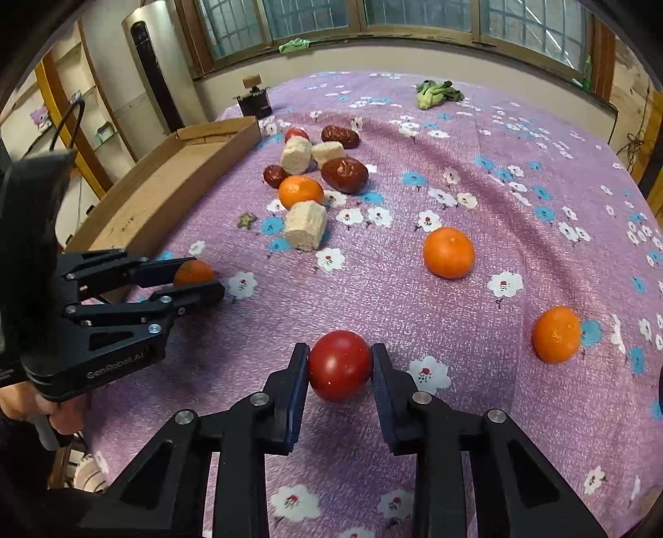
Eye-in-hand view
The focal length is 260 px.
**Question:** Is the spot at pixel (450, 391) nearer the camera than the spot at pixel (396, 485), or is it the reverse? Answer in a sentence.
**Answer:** The spot at pixel (396, 485) is the nearer one.

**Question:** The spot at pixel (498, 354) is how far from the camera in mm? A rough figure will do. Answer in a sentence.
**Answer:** Its depth is about 121 mm.

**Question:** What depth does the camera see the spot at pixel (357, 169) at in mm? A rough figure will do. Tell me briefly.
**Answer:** Close to 195 mm.

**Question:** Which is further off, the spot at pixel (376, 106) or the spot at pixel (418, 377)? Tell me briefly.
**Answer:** The spot at pixel (376, 106), I'd say.

